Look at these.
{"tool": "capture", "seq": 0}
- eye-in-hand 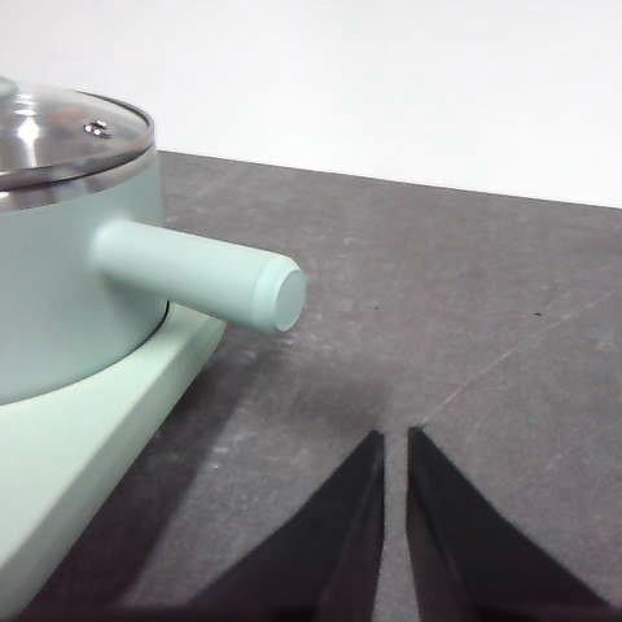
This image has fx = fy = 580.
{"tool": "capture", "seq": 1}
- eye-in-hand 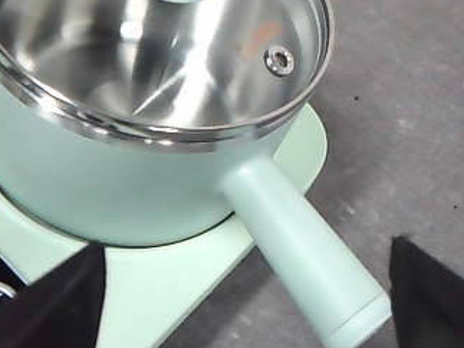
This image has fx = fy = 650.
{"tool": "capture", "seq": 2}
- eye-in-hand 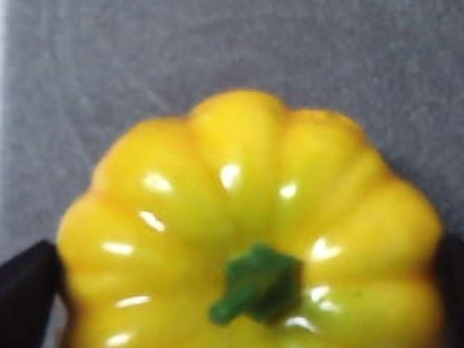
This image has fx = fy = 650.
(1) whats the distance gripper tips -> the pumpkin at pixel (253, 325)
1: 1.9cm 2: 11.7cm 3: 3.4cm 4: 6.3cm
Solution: 1
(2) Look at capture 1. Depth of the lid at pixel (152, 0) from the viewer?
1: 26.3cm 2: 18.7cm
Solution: 1
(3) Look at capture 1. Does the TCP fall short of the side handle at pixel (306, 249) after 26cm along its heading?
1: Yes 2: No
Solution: 2
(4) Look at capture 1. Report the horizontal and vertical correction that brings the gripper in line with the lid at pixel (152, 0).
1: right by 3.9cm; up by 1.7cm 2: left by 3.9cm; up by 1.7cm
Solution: 2
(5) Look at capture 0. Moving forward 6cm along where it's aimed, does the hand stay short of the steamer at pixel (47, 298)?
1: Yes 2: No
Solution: 1
